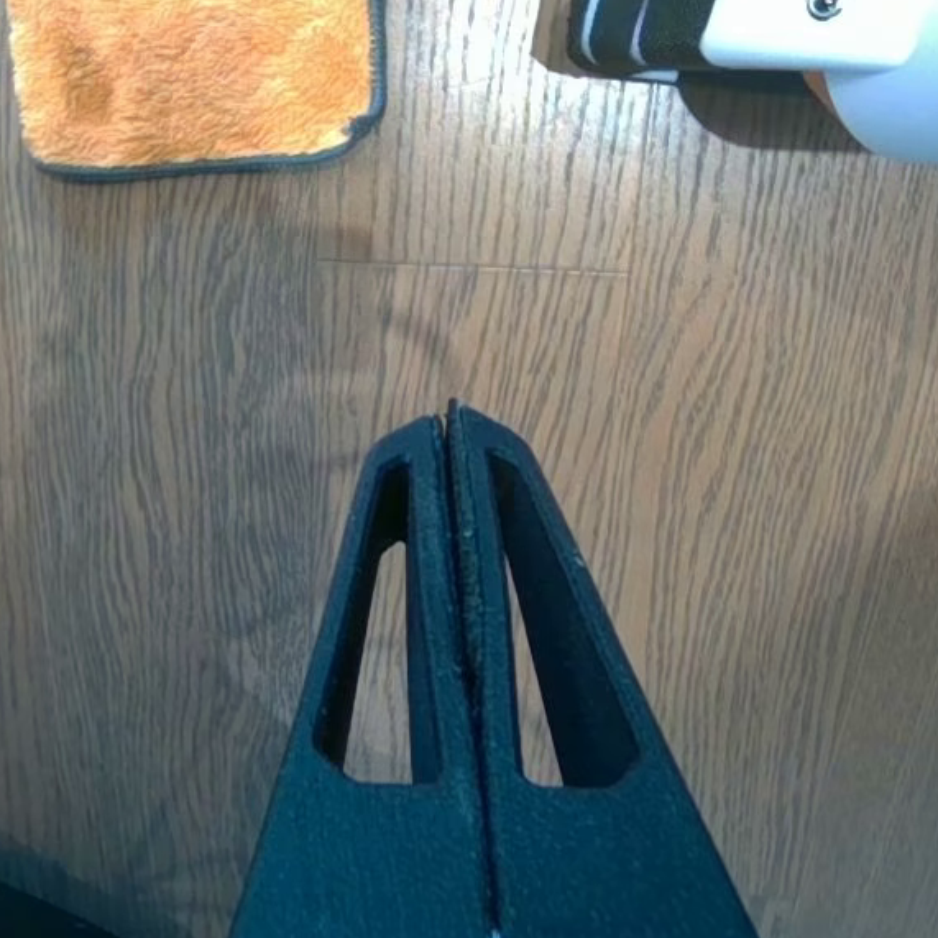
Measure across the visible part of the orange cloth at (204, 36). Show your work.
Real size ≈ 14.1 cm
Opposite edges: (9, 36), (381, 36)
Apparent size = 381 - 9 = 372 px
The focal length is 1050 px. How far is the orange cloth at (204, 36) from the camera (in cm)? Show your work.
Depth = focal length × real size / apparent size = 1050 × 14.1 / 372 = 39.8 cm
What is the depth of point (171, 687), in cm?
50.2
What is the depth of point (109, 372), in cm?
44.8
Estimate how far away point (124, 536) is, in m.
0.47
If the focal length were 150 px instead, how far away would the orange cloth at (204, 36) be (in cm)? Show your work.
Depth = focal length × real size / apparent size = 150 × 14.1 / 372 = 5.7 cm
